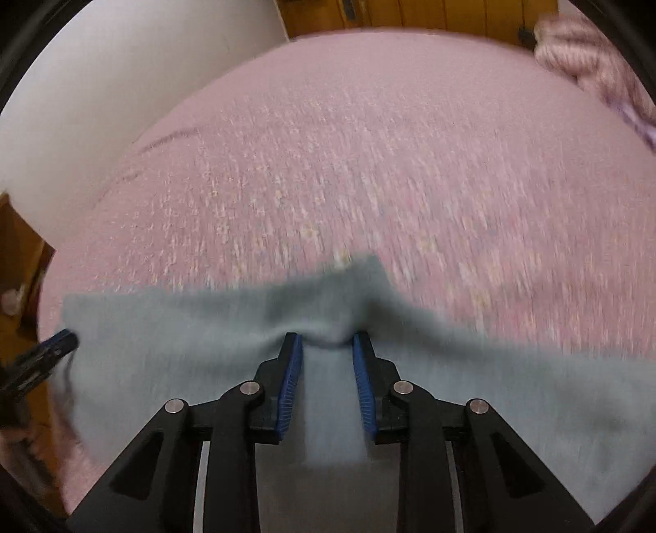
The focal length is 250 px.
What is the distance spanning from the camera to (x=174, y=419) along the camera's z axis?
0.200 ft

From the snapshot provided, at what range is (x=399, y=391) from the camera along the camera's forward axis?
77 millimetres

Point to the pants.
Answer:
(184,335)

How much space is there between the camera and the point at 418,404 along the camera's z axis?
70mm
